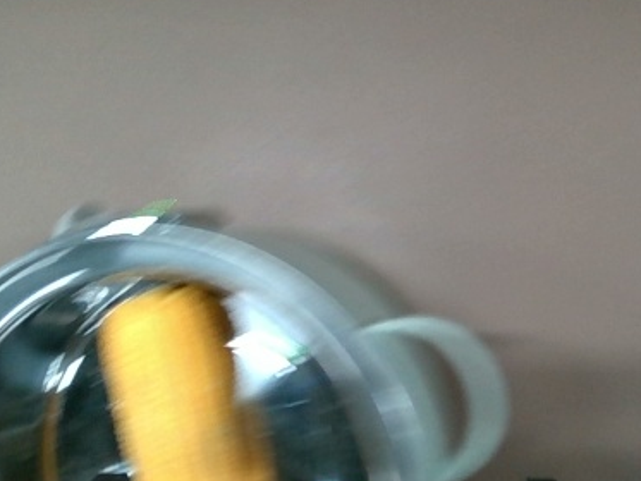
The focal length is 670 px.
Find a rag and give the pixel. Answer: The camera can't see the rag from here.
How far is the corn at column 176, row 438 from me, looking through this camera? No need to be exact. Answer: ~12 in
